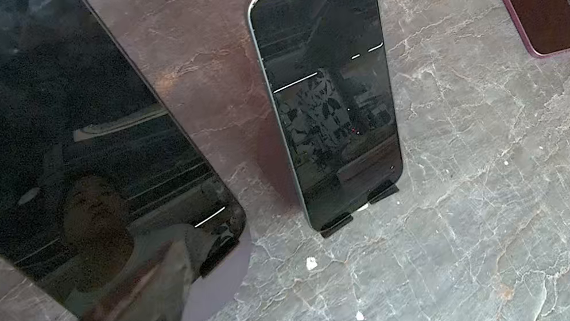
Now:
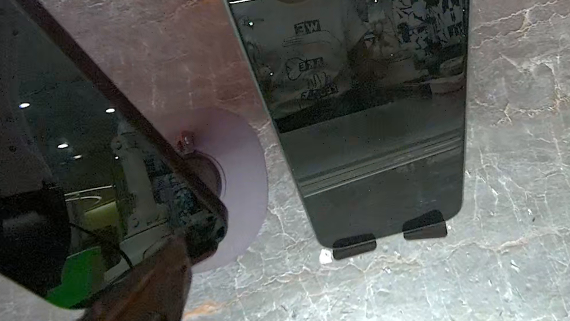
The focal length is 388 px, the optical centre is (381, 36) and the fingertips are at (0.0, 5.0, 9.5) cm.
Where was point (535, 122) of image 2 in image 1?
[432, 110]
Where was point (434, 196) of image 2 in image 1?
[385, 167]
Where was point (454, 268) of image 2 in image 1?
[410, 231]
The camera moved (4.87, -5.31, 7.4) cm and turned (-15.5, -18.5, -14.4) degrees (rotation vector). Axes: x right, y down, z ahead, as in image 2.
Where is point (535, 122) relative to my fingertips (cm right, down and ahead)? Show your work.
Same point in image 1: (432, 110)
Lens distortion: small
Corrected for the turn = (432, 110) rotated by (15.5, 18.5, 14.4) degrees = (558, 34)
Parallax in y = 34 - 122 = -88 px
Pixels from centre = 34 - 36 = -2 px
Depth = (focal length * move down - pixels from centre * move ahead) / parallax = (388 * (-5.31) - (-2) * 7.4) / (-88) = (-2060.28 - (-14.8)) / (-88) = -2045.48 / (-88) = 23.2 cm
Right of the camera ~ 9.2 cm
Down from the camera ~ 4.8 cm
From the fingertips = (right, down, depth) - fingertips = (9.2, 4.8, 23.2) - (0.0, 5.0, 9.5) = (9.2, -0.2, 13.7) cm
Between the fingers? no
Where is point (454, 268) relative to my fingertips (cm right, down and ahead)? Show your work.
Same point in image 1: (410, 231)
Lens distortion: small
Corrected for the turn = (410, 231) rotated by (15.5, 18.5, 14.4) degrees = (497, 137)
Parallax in y = 137 - 268 = -131 px
Pixels from centre = 137 - 36 = 101 px
Depth = (focal length * move down - pixels from centre * move ahead) / parallax = (388 * (-5.31) - 101 * 7.4) / (-131) = (-2060.28 - 747.4) / (-131) = -2807.68 / (-131) = 21.4 cm
Right of the camera ~ 4.0 cm
Down from the camera ~ 12.0 cm
From the fingertips = (right, down, depth) - fingertips = (4.0, 12.0, 21.4) - (0.0, 5.0, 9.5) = (4.0, 7.0, 11.9) cm
Between the fingers? no
